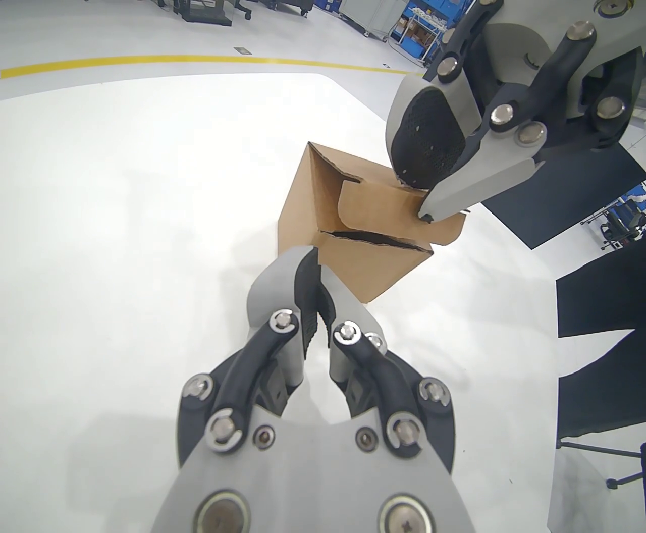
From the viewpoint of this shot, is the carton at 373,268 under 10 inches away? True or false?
true
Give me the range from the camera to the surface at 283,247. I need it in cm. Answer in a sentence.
Measured from the camera, the surface at 283,247 is 18.8 centimetres away.
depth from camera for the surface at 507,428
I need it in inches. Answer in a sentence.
The surface at 507,428 sits 8.0 inches from the camera.
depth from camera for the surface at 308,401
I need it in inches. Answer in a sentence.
The camera sees the surface at 308,401 at a depth of 6.1 inches.
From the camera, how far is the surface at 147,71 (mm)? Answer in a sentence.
From the viewpoint of this photo, the surface at 147,71 is 1366 millimetres away.
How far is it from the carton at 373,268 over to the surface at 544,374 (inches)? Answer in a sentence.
Measured in 3D, the distance from the carton at 373,268 to the surface at 544,374 is 10.9 inches.
